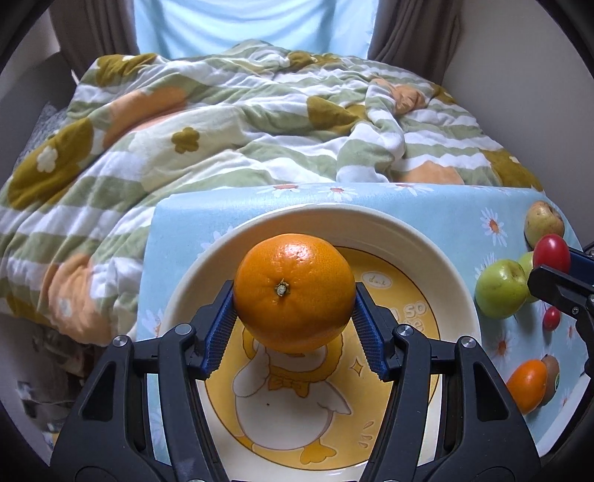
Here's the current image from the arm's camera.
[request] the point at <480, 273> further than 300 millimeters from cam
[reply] No.
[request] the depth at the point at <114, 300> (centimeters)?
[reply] Close to 29.0 centimeters.
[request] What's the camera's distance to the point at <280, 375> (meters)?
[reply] Somewhere near 0.117 meters.
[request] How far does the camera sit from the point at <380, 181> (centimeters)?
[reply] 36.8 centimeters from the camera.
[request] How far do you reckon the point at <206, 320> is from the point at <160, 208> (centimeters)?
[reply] Close to 14.2 centimeters.
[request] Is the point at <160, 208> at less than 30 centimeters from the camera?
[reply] Yes.
